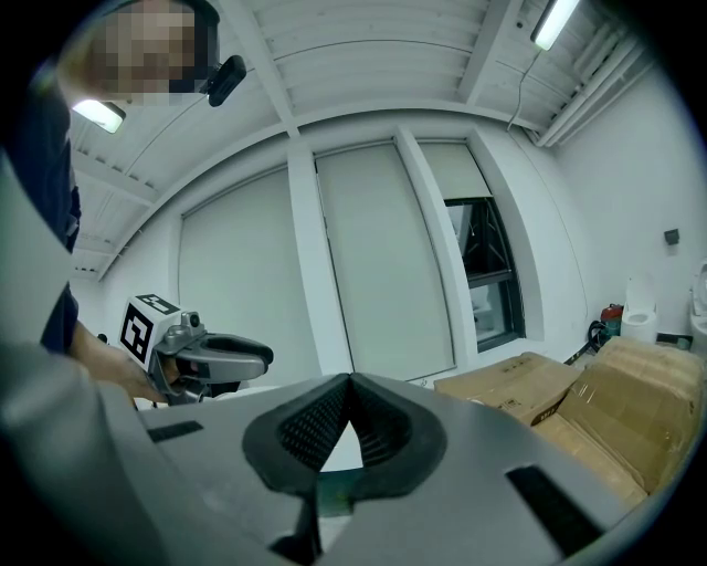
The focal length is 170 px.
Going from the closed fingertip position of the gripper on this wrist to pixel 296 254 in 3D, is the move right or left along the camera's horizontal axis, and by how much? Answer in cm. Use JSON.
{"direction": "left", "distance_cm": 44.8}

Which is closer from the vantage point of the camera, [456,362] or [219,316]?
[456,362]

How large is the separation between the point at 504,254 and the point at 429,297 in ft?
3.075

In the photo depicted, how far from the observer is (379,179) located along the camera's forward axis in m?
1.266

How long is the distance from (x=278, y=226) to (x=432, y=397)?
1.488m

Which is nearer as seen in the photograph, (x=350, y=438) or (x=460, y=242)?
(x=350, y=438)

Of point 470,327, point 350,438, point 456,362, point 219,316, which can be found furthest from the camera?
point 219,316

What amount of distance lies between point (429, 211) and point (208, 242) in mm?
2031

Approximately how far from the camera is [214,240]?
1.314m

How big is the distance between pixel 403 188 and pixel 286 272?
3.883 ft

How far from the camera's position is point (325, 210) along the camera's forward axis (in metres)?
1.265

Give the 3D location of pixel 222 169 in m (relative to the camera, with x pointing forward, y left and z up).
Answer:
(1.179, 1.296, 1.142)

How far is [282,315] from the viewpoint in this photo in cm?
123.1

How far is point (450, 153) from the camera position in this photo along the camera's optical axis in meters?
1.260

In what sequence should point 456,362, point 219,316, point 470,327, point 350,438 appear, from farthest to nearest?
point 219,316, point 456,362, point 470,327, point 350,438

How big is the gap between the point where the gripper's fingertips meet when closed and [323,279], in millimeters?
1013

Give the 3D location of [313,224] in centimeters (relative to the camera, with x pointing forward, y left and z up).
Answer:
(112.2, 29.4, 43.2)

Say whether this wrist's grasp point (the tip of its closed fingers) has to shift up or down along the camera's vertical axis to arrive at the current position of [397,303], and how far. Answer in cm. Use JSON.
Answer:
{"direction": "down", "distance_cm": 7.7}

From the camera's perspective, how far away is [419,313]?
1.192 m

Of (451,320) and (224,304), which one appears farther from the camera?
(224,304)

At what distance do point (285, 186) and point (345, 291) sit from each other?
109.0 centimetres

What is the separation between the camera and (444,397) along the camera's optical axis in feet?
0.271

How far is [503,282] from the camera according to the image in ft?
4.400

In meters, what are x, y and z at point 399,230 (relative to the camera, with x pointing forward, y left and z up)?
(1.233, -0.347, 0.431)

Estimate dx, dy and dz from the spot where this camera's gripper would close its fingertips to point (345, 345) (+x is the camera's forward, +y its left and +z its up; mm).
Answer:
(981, 57, -349)

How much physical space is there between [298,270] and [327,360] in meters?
0.699

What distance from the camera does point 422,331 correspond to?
1.183 meters
